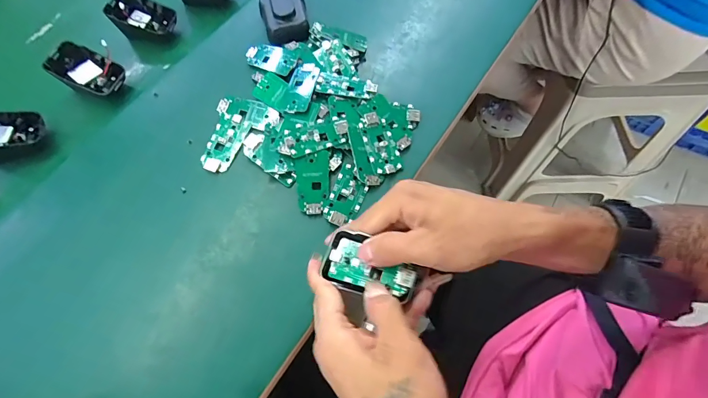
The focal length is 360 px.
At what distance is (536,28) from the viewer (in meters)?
0.666

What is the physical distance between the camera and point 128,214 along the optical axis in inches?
13.56

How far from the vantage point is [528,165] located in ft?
3.065

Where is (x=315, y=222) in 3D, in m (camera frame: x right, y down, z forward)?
(-0.036, 0.022, 0.337)

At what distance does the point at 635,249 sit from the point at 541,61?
0.573 meters

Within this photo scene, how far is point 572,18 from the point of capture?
647 mm

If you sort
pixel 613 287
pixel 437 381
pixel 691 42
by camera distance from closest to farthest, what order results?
1. pixel 437 381
2. pixel 613 287
3. pixel 691 42

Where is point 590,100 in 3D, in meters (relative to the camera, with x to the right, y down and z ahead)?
(0.486, -0.203, 0.747)

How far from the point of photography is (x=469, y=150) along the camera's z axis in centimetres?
118.1

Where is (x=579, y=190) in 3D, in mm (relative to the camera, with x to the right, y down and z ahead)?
(630, -23, 1015)

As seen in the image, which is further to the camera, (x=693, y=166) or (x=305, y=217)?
(x=693, y=166)

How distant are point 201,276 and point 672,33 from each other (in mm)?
796

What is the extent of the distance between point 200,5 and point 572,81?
715 mm

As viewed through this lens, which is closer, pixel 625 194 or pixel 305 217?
pixel 305 217

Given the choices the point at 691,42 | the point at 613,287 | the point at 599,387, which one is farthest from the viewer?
the point at 691,42

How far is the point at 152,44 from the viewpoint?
440 millimetres

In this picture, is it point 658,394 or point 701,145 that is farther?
point 701,145

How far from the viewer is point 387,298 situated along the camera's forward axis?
243 mm

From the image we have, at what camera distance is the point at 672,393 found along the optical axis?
0.284 meters

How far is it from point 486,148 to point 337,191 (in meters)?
0.950

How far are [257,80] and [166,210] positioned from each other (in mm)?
167

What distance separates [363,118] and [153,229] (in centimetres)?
22.7

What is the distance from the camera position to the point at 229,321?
1.004 feet
